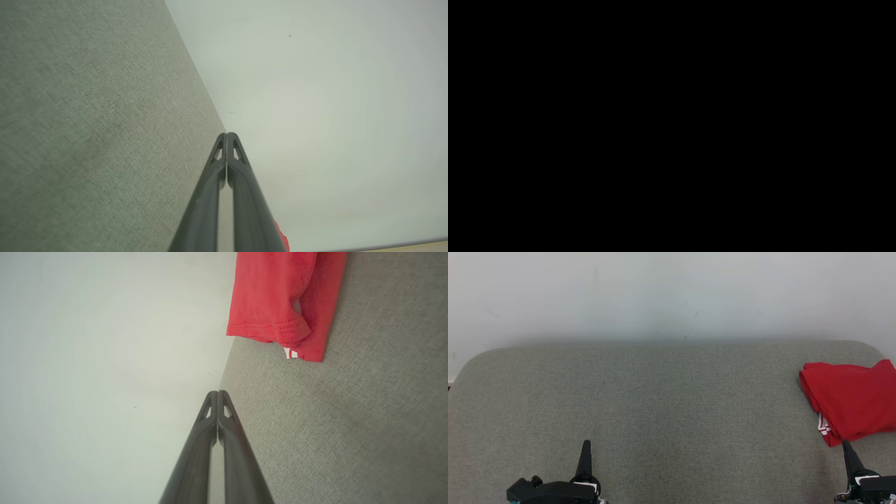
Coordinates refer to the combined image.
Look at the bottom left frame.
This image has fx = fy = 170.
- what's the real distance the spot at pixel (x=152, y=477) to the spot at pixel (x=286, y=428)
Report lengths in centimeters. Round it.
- My estimate is 82 cm.
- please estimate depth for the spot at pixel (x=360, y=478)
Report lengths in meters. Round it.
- Somewhere near 0.12 m.
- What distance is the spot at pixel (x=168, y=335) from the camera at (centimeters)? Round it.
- About 55 cm from the camera.
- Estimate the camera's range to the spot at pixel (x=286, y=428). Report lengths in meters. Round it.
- That's 0.19 m.
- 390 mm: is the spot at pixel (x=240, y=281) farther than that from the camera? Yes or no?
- no
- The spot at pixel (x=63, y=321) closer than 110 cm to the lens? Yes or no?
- yes
